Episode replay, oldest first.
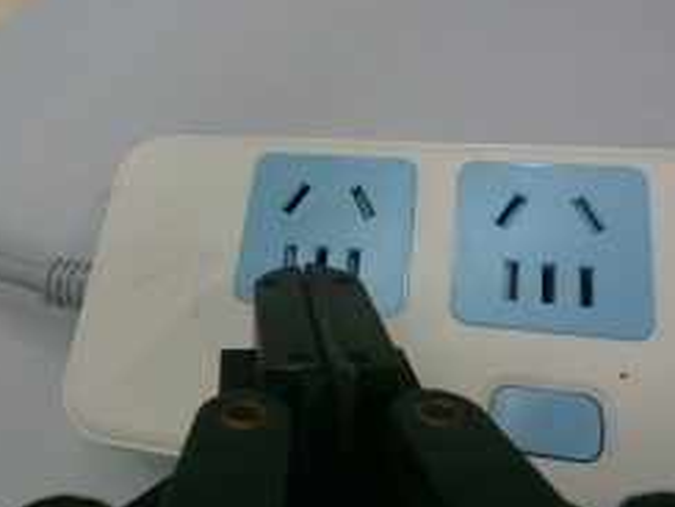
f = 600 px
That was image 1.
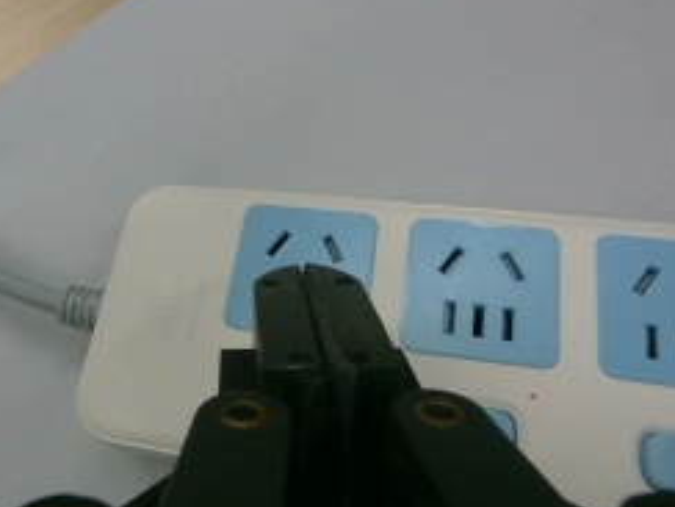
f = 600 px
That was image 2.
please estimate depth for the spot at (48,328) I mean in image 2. 17.8 cm
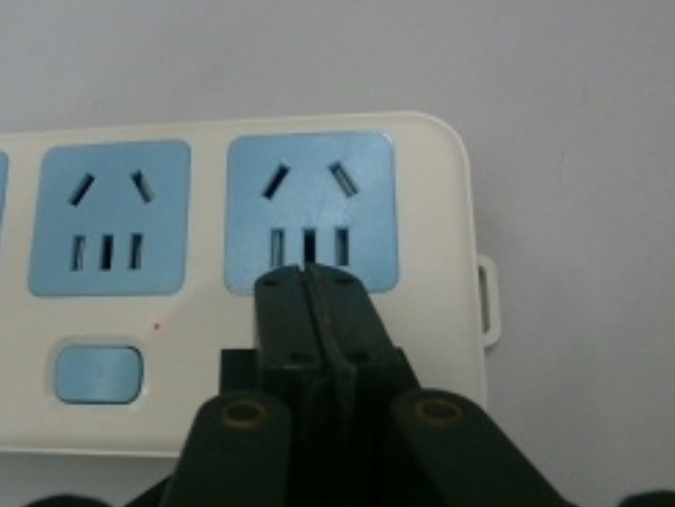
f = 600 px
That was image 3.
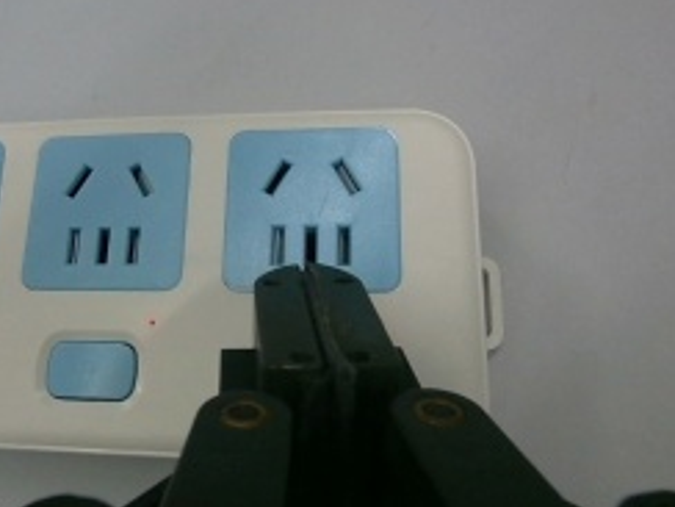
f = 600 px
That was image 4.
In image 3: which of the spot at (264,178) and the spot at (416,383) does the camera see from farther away The spot at (264,178)
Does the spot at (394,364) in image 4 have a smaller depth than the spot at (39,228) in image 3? Yes
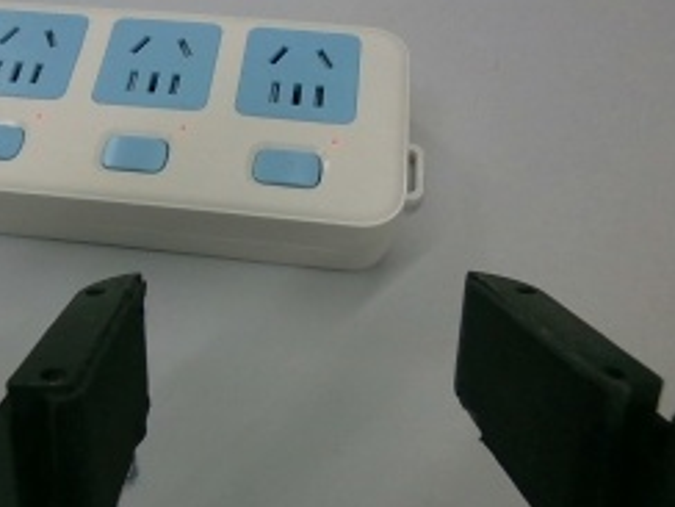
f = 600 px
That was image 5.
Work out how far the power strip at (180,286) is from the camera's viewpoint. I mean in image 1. 12.2 cm
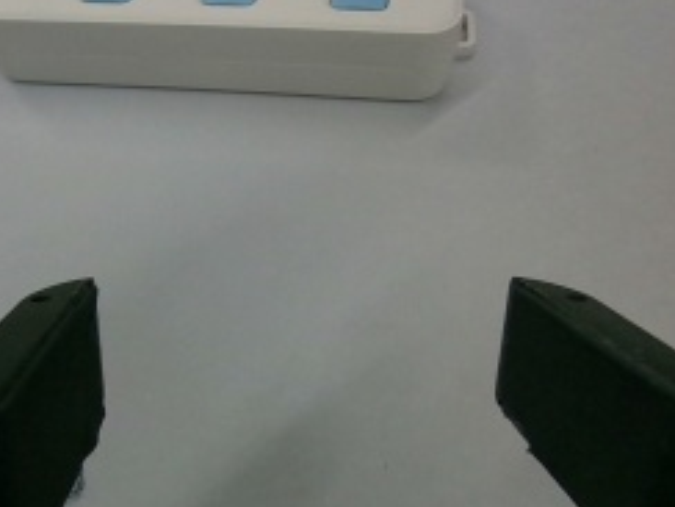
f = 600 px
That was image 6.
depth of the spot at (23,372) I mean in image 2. 17.2 cm
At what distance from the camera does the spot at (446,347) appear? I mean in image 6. 16.5 cm
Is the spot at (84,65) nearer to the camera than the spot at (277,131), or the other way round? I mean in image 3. The spot at (277,131)
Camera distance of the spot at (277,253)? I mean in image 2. 15.2 cm
